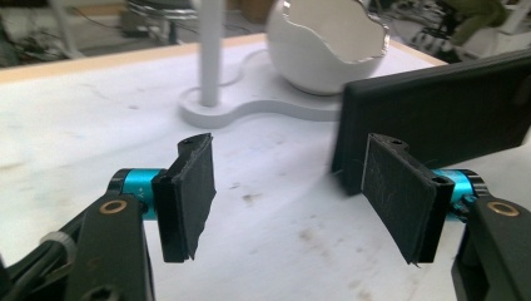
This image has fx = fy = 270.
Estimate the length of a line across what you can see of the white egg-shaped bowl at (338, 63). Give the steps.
True size ≈ 13.1 cm
Edge pixels: (268, 47), (386, 47)
Size in the image = 386 − 268 = 118 px
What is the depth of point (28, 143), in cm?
21.6
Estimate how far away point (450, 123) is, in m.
0.229
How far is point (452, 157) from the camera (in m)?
0.253
